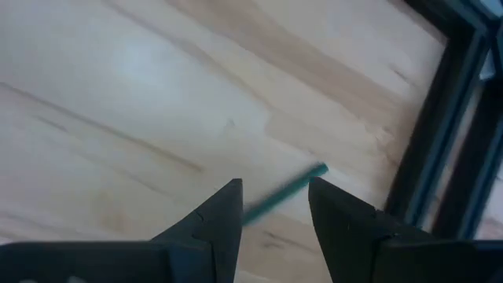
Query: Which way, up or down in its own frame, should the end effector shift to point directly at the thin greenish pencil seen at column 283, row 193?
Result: down
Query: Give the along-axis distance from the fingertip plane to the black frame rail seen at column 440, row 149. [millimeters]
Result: roughly 82mm
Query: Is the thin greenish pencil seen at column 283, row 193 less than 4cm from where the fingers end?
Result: no
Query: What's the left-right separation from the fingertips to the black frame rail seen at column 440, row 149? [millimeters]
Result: right: 132mm
